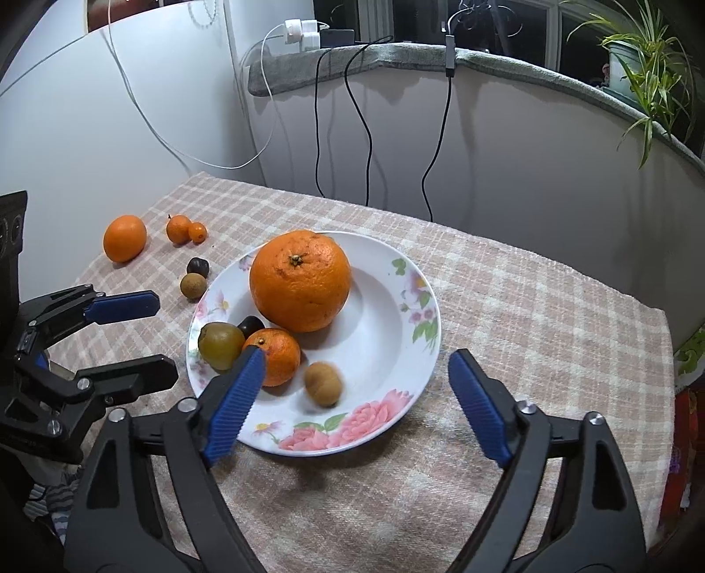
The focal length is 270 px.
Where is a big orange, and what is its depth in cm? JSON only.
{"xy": [299, 273], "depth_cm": 16.4}
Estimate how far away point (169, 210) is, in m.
0.37
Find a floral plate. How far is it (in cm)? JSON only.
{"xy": [383, 341], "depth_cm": 18.2}
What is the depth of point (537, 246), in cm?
39.6
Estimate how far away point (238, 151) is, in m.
0.54
